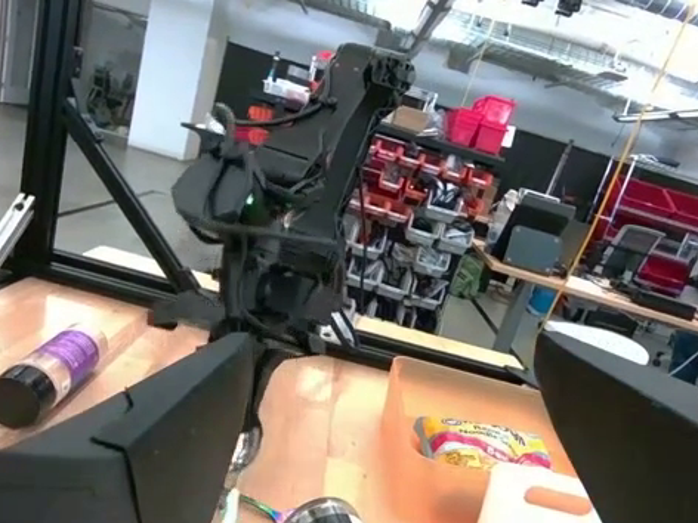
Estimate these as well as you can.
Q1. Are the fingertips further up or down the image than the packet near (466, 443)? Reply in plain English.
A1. The fingertips are further up in the image.

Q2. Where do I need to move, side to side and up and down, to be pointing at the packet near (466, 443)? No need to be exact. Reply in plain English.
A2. I'd say 10 cm to the right and 26 cm down.

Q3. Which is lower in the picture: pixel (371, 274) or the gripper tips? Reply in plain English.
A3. In the picture, the gripper tips appear lower than pixel (371, 274).

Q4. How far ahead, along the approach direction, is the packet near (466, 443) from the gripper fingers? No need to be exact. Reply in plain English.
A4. Approx. 26 cm.

